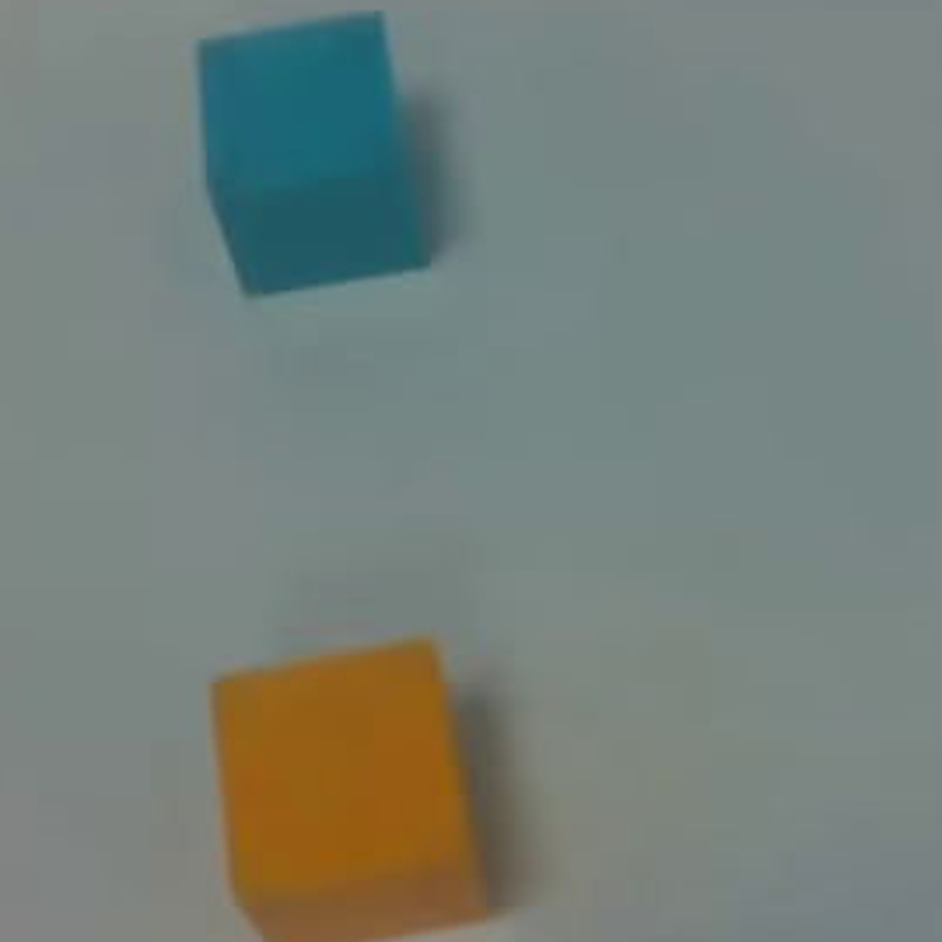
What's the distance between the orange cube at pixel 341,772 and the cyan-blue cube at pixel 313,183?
0.112m

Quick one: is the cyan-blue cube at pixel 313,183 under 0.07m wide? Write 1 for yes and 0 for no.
1

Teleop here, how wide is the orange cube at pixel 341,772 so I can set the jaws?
0.036m

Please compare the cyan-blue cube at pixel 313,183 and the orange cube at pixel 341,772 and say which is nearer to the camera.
the orange cube

